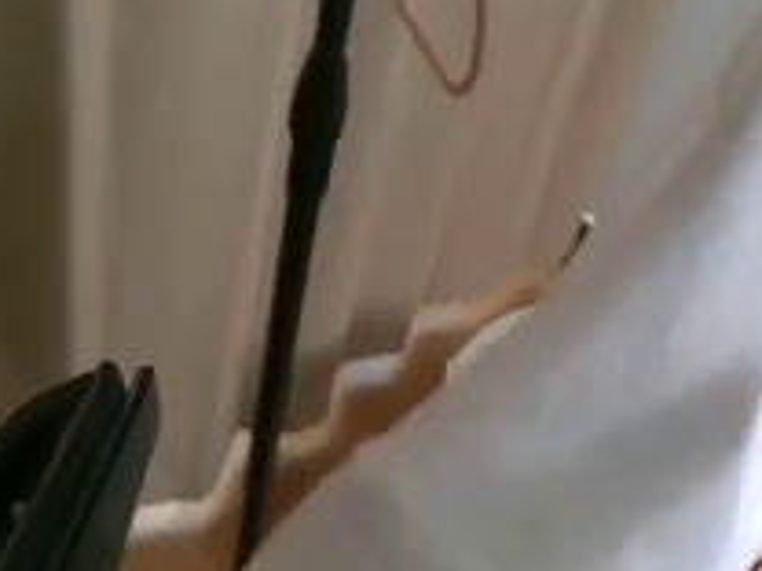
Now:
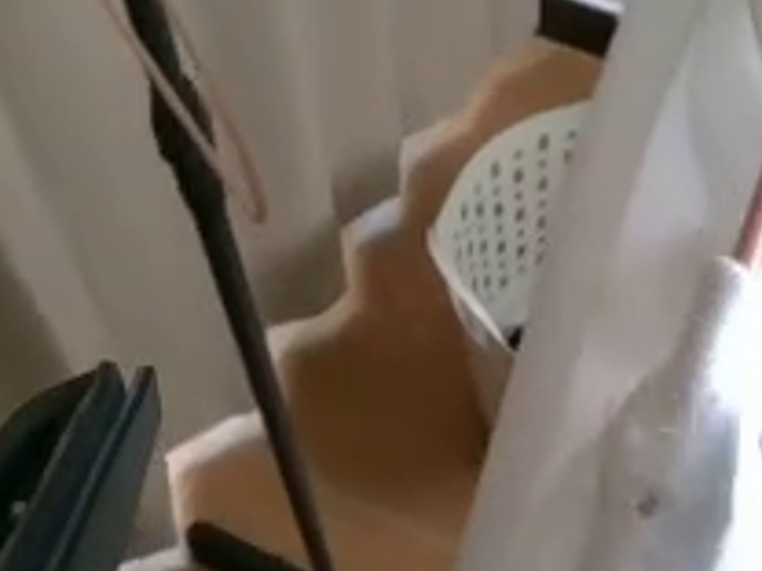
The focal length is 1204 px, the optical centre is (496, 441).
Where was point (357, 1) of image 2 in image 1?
[437, 154]
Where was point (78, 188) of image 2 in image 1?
[142, 199]
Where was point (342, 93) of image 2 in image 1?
[392, 232]
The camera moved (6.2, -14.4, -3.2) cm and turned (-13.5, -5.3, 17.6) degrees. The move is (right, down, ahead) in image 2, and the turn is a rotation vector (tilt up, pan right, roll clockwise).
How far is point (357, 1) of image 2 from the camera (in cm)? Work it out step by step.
Match in image 1: (437, 154)
Lens distortion: small
Corrected for the turn = (437, 154) rotated by (13.5, 5.3, -17.6) degrees = (410, -146)
Shift in y = -146 - 1 = -147 px
Pixels from centre = -146 - 441 = -587 px
Depth = (focal length * move down - pixels from centre * move ahead) / shift = (1204 * (-14.4) - (-587) * (-3.2)) / (-147) = (-17337.6 - 1878.4) / (-147) = -19216 / (-147) = 130.7 cm
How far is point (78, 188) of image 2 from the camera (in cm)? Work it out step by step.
Match in image 1: (142, 199)
Lens distortion: small
Corrected for the turn = (142, 199) rotated by (13.5, 5.3, -17.6) degrees = (137, 9)
Shift in y = 9 - 188 = -179 px
Pixels from centre = 9 - 441 = -432 px
Depth = (focal length * move down - pixels from centre * move ahead) / shift = (1204 * (-14.4) - (-432) * (-3.2)) / (-179) = (-17337.6 - 1382.4) / (-179) = -18720 / (-179) = 104.6 cm
